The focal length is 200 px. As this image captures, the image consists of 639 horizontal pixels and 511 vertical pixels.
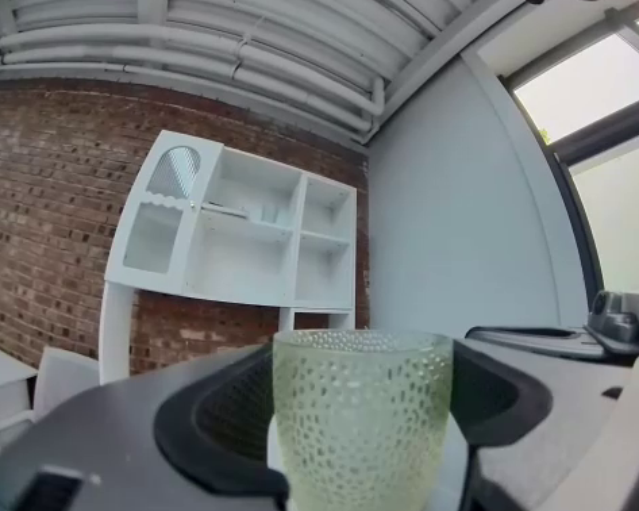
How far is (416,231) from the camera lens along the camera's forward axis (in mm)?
1024

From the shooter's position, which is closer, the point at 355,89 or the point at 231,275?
the point at 231,275

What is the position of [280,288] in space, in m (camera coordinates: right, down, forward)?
(-0.185, 0.155, 0.969)

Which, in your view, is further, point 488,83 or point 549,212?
point 488,83

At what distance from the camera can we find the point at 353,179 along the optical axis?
1.53 m

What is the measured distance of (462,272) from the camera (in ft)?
2.42

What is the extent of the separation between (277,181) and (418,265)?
2.839 feet

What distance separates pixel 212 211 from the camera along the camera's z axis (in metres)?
0.77

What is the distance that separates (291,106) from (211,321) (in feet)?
4.61

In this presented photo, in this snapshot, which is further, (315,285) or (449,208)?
(315,285)

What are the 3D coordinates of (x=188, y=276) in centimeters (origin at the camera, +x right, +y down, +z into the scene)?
(-49.9, 8.0, 74.1)

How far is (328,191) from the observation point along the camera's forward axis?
1095 mm

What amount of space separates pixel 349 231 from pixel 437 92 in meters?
1.12

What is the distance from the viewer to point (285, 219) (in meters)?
1.08

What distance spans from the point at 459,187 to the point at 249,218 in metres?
0.96

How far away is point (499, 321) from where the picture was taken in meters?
0.56

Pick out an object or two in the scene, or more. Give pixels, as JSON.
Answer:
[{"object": "pale green dimpled glass cup", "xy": [361, 435]}]

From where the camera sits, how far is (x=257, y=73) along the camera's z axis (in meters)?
1.01
